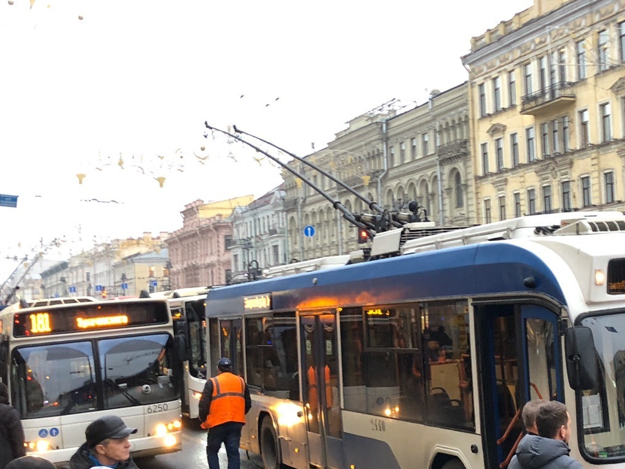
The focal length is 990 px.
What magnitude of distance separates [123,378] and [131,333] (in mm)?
687

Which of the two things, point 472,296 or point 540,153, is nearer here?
point 472,296

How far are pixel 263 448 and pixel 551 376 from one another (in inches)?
295

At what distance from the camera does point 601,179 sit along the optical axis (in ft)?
135

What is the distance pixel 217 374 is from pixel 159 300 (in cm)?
253

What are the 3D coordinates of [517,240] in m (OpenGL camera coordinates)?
(1.65, -0.04, -7.83)

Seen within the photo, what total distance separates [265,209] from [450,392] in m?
67.3

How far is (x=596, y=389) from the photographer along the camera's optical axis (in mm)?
6567

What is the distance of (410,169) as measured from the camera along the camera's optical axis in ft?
186

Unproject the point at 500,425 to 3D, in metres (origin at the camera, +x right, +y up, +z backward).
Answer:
(1.53, -1.56, -7.96)

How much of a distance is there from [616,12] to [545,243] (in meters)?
35.3

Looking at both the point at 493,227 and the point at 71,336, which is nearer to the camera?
the point at 493,227

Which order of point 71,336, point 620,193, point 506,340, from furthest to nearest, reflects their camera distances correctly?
point 620,193, point 71,336, point 506,340

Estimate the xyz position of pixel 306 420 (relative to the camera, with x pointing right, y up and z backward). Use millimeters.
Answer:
(-68, -2262, -12104)

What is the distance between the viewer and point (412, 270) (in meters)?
9.36

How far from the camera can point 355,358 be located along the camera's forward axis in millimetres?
10565

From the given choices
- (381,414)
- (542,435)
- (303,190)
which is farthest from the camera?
(303,190)

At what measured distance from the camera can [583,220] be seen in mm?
8162

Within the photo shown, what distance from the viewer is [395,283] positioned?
971 centimetres

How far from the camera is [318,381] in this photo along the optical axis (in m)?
11.7

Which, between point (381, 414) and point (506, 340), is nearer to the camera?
point (506, 340)

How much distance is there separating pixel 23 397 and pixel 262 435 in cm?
342

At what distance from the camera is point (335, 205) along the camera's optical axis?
15.9 m
